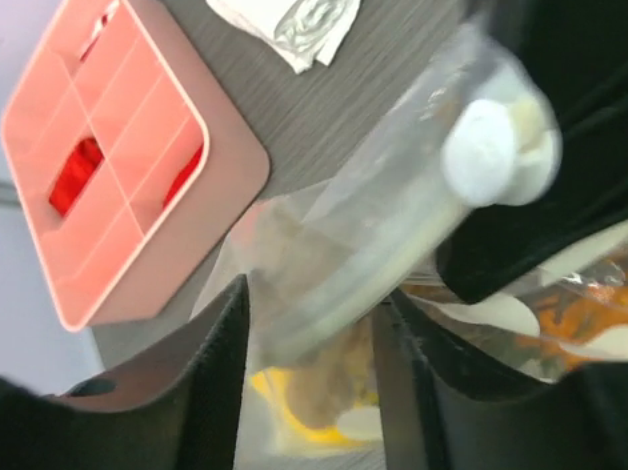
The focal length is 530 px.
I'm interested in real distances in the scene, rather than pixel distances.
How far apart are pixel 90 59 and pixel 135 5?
82 millimetres

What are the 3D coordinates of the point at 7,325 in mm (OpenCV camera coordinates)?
(-349, 103, 603)

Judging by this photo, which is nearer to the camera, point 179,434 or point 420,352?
point 179,434

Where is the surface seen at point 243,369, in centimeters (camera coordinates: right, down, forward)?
(-1.8, 3.4, 13.4)

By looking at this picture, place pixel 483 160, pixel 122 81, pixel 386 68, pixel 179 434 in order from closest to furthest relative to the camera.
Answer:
pixel 179 434
pixel 483 160
pixel 386 68
pixel 122 81

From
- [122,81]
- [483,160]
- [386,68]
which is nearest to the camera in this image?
[483,160]

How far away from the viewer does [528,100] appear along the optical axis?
87 millimetres

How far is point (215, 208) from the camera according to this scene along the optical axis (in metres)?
0.435

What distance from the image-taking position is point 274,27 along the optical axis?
385 mm

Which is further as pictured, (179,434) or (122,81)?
(122,81)

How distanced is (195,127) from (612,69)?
0.378 m

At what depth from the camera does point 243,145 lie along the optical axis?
0.424m

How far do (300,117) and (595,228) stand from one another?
356 millimetres

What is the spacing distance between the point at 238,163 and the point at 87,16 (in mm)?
282

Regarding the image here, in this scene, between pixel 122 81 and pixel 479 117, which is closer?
pixel 479 117

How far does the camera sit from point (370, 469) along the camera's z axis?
0.367 meters

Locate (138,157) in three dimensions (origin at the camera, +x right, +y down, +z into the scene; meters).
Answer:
(-0.168, -0.074, 0.503)

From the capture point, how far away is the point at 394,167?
0.105m

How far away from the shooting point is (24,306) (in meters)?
0.632

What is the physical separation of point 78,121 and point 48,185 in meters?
0.076

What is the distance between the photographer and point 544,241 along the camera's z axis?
0.107 meters

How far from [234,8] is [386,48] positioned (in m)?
0.135

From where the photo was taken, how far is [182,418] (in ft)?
0.241
